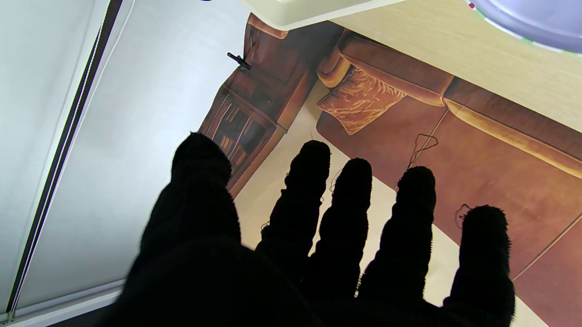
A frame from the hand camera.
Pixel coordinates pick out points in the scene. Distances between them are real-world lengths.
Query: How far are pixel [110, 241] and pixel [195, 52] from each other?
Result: 1286 mm
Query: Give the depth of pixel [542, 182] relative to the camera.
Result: 526 mm
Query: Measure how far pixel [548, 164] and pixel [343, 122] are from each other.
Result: 538 mm
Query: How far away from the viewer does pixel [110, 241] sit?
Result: 1521 mm
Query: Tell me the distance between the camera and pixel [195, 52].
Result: 1039 mm
